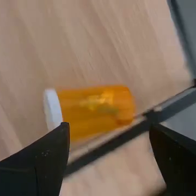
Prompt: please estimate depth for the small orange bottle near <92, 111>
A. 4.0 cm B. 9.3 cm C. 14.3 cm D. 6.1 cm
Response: C.

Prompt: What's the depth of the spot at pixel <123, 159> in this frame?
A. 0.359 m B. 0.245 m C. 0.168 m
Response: A.

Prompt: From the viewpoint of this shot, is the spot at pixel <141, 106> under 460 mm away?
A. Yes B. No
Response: A.

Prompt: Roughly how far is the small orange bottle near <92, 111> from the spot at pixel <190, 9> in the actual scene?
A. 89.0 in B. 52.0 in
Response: B.

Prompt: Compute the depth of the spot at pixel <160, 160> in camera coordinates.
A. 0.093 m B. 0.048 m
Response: A.

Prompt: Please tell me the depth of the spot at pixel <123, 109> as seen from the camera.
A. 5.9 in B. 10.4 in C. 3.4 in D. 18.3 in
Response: A.

